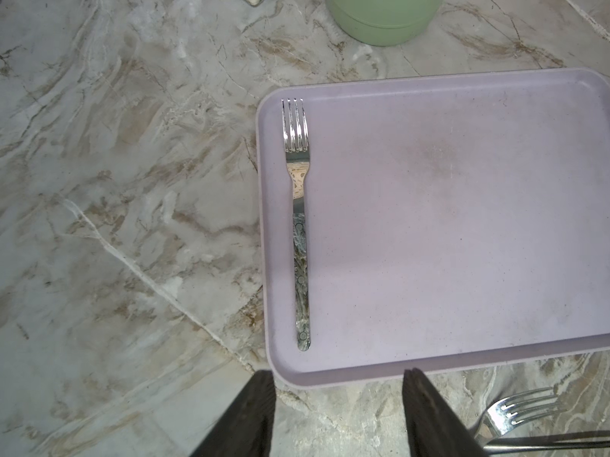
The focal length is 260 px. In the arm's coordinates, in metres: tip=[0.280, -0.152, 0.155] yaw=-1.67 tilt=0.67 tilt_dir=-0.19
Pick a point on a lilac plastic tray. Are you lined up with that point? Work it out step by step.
Lilac plastic tray: pixel (484, 255)
Spot straight below the gripper: (332, 325)
Error right in the picture ≈ 0.149 m
Error up in the picture ≈ 0.061 m
Picture right, in the arm's axes = (cos(yaw), sin(yaw)) = (cos(-1.67), sin(-1.67)) = (-0.099, -0.995)
Picture up, in the arm's axes = (-sin(yaw), cos(yaw)) = (0.995, -0.099)
Move = error right · picture right + error up · picture up = 0.149 · (-0.099, -0.995) + 0.061 · (0.995, -0.099) = (0.046, -0.154) m
New position = tip + move = (0.280, -0.152) + (0.046, -0.154) = (0.326, -0.306) m
Distance to move = √(0.046² + (-0.154)²) = 0.161 m
Lined up (within 0.02 m)? 0.161 ≥ 0.02, so no
